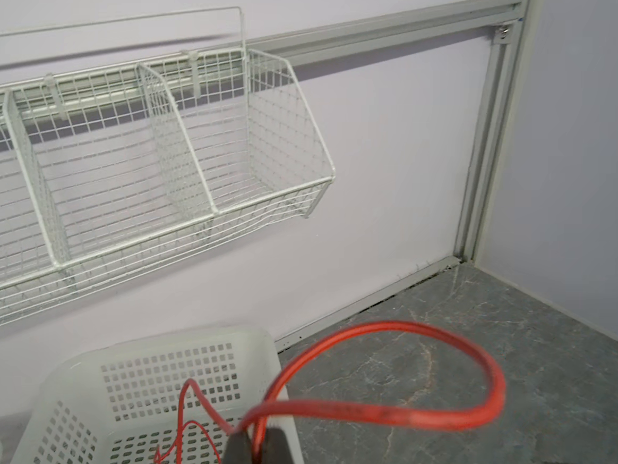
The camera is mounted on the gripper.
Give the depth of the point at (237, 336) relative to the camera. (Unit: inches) 16.9
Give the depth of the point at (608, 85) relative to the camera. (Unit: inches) 21.9
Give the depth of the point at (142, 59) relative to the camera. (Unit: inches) 12.7
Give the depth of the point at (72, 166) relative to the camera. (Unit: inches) 12.9
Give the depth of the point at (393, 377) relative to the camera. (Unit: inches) 19.9
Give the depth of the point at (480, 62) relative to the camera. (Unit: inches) 24.7
